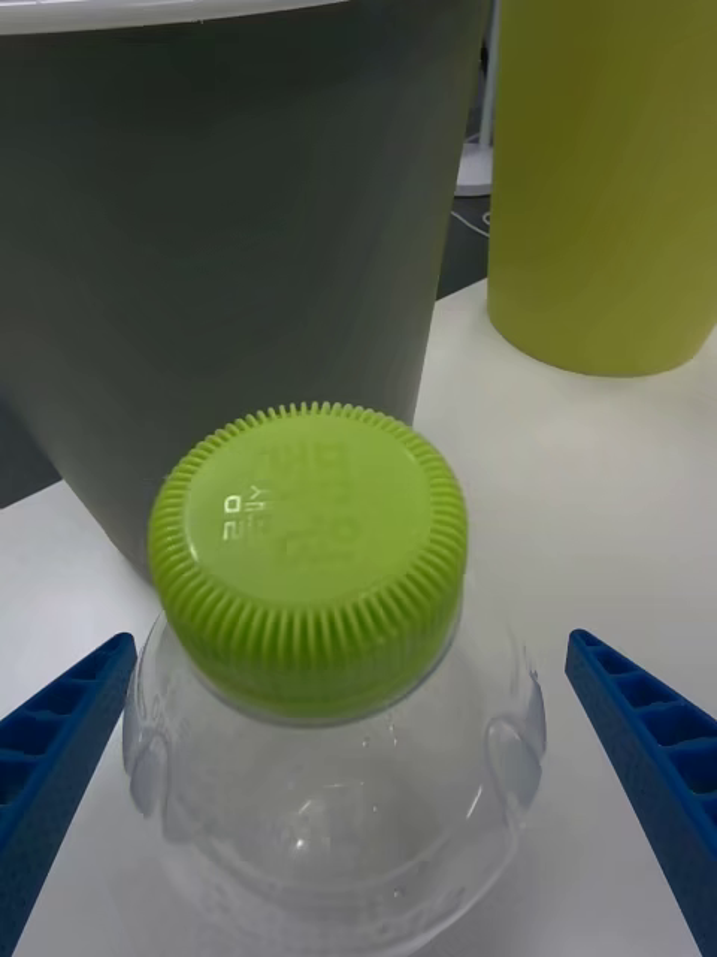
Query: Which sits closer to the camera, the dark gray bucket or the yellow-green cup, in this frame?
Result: the dark gray bucket
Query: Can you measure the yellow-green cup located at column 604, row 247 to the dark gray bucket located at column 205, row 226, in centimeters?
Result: 27.3 cm
